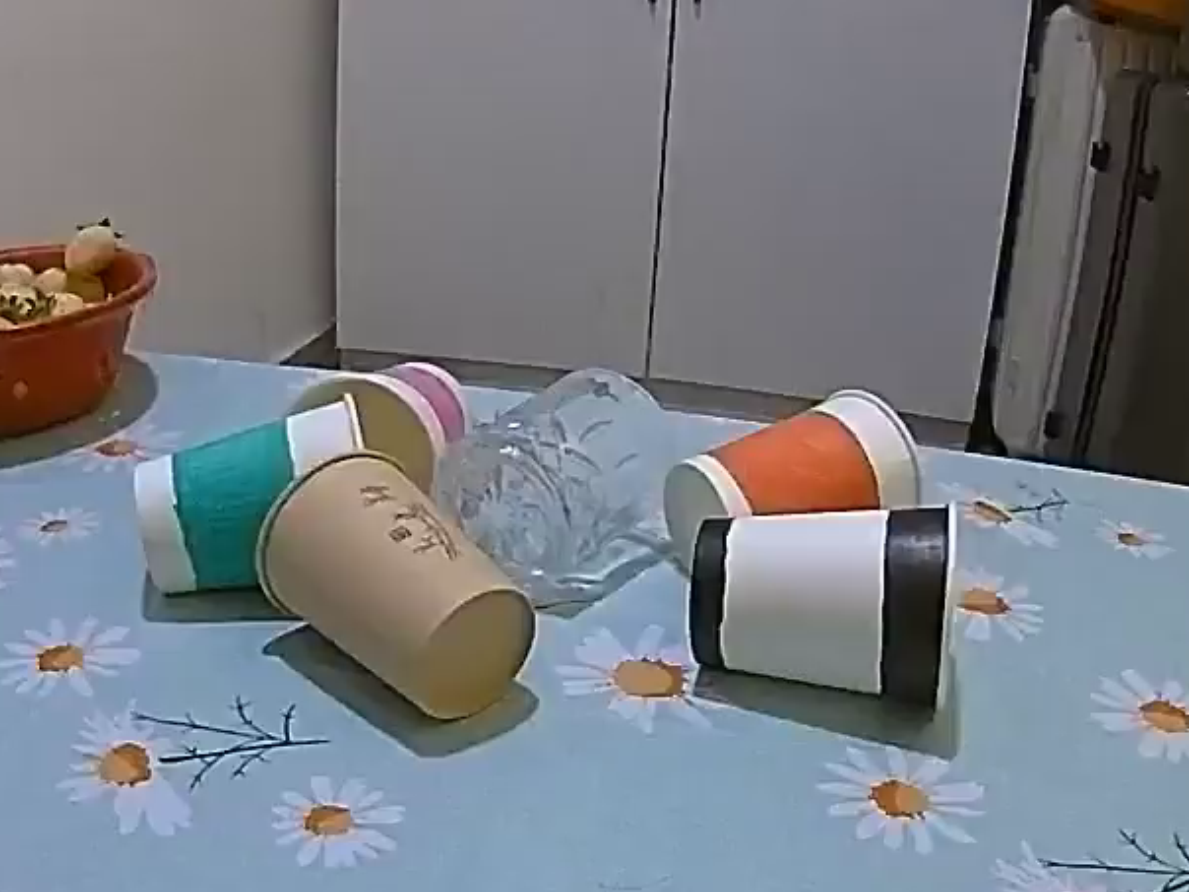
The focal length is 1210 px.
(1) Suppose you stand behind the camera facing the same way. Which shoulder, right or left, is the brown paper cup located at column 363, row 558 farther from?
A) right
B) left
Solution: A
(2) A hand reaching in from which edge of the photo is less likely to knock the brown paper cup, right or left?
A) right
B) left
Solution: A
